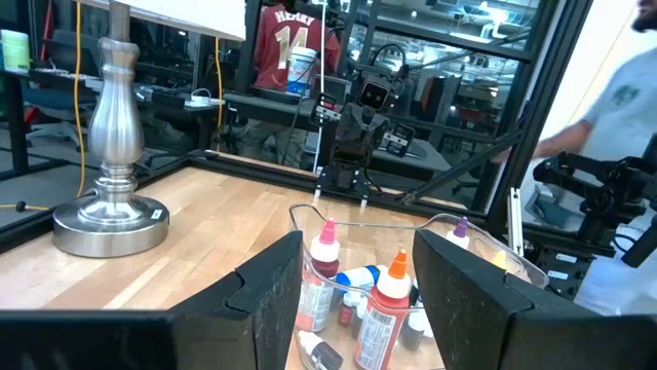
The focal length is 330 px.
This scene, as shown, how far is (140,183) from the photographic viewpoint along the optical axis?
0.600 metres

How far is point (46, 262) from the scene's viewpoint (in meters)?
0.364

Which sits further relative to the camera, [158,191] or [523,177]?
[523,177]

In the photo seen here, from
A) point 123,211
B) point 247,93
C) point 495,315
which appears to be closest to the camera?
point 495,315

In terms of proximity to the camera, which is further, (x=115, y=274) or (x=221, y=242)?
(x=221, y=242)

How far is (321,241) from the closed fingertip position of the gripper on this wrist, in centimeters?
20.6

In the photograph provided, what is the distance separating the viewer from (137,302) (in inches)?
13.10

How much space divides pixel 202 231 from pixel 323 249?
26.5cm

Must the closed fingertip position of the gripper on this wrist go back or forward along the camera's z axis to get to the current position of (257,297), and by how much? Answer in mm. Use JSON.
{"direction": "back", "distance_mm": 47}

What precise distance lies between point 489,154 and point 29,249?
79.1cm

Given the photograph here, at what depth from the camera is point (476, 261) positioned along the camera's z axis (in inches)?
3.19

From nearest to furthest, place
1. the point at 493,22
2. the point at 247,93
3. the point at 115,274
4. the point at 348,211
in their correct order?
the point at 115,274, the point at 348,211, the point at 247,93, the point at 493,22

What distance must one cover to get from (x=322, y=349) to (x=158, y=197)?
424 millimetres

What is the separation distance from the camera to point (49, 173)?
2.143m

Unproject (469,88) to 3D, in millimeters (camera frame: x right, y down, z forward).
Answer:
(1425, -1035, 3409)

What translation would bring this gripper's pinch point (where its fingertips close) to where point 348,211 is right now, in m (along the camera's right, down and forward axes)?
(0.026, 0.026, 0.592)

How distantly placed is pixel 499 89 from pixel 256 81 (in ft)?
9.848

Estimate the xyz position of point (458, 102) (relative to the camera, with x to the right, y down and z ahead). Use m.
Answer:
(1.324, -0.908, 3.452)

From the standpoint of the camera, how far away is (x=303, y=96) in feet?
4.642

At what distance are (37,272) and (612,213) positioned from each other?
38.32 inches

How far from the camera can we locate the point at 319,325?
0.318 meters

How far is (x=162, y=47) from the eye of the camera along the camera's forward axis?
2.609 m

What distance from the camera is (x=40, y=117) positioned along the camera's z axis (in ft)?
8.097

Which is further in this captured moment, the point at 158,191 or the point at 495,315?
the point at 158,191

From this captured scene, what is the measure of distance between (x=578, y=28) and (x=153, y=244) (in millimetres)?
846

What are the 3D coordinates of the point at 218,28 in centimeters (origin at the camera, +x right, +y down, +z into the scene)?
(-11.3, -16.2, 33.2)

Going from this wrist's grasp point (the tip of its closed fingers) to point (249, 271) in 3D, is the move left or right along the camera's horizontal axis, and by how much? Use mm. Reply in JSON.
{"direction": "left", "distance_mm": 28}
